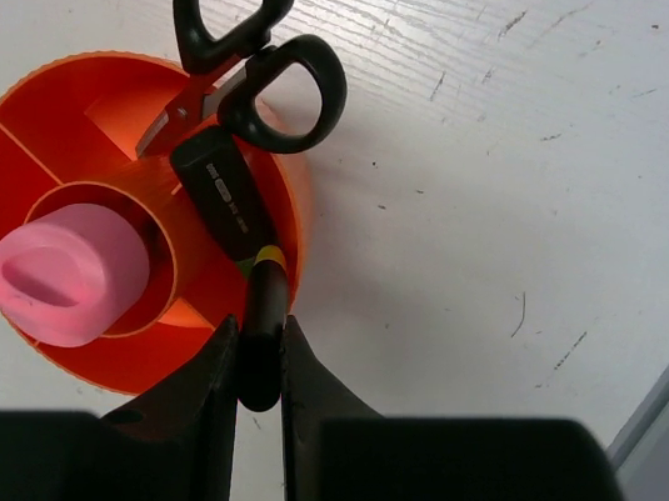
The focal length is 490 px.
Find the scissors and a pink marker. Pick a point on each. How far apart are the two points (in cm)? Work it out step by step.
Scissors: at (209, 58), depth ≈ 15.8 cm
Pink marker: at (70, 270), depth ≈ 14.3 cm
Difference across the image ≈ 7.9 cm
Depth difference = 15.8 - 14.3 = 1.5 cm
Total distance = √(difference across the image² + depth difference²) = √(7.9² + 1.5²) = 8.0 cm
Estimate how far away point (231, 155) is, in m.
0.168
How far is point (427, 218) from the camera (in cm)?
27.8
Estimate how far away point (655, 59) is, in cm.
23.7
